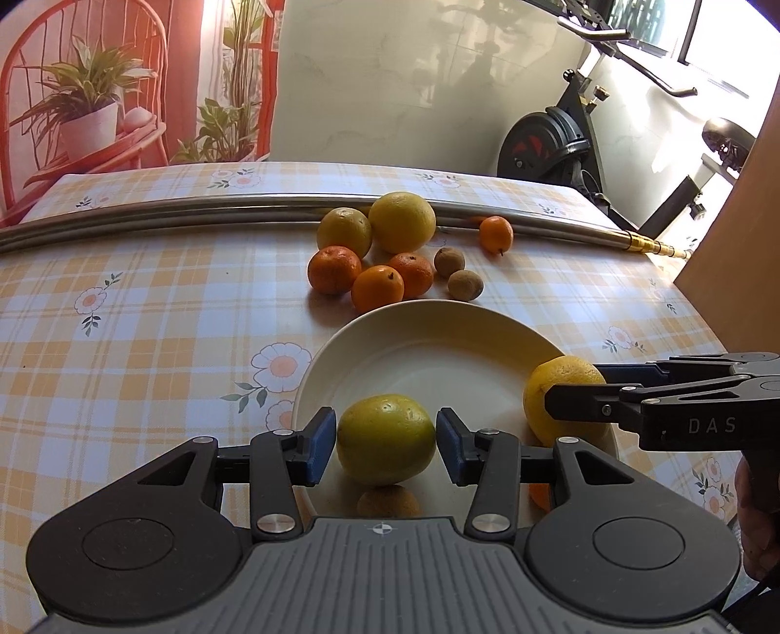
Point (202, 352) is 0 mm above the work surface.
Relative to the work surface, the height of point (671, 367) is 79 mm.
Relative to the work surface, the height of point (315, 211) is 16 mm.
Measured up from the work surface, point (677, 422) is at 109 mm.
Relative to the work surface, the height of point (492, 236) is 19 mm.
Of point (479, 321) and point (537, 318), point (537, 318) is lower.
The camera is 187 mm above the work surface.
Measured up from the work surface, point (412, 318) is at 21 mm.
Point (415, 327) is 16 mm above the work surface.
